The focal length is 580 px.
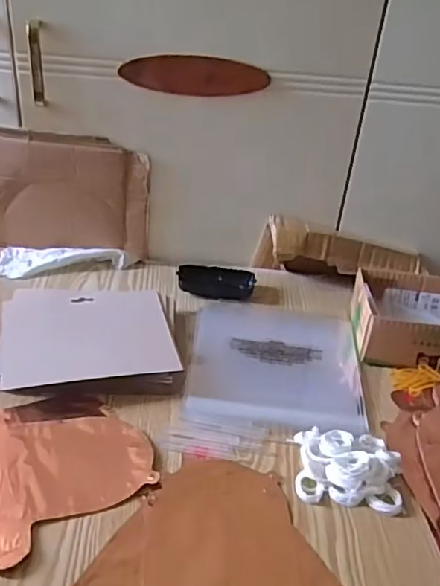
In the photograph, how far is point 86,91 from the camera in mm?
789

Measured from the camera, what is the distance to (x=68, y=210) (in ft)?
2.880

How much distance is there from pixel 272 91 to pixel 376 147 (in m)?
0.175

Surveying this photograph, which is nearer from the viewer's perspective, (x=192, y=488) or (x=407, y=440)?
(x=192, y=488)

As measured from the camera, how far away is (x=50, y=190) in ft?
2.817

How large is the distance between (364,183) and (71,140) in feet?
1.412

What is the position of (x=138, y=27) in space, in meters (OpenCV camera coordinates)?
(-0.104, -0.337, 0.757)

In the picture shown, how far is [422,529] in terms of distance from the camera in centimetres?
53.7

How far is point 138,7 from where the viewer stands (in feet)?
2.441

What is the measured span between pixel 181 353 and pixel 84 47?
41.1 cm

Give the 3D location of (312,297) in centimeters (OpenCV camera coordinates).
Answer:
(13.7, 0.7, 86.6)

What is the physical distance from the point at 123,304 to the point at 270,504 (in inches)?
13.02

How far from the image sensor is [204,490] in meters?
0.543

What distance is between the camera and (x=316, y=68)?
31.13 inches

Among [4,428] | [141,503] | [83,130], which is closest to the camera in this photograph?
[141,503]

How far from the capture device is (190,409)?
638 millimetres

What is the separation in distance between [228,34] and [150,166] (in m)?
0.203

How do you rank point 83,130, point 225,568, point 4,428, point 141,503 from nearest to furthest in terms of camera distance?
point 225,568 → point 141,503 → point 4,428 → point 83,130

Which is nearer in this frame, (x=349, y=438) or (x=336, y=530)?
(x=336, y=530)

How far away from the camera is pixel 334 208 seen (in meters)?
0.901

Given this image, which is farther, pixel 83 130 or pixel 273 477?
pixel 83 130

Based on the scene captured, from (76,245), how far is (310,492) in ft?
1.746

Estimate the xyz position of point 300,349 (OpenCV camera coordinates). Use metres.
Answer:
(0.103, 0.073, 0.750)
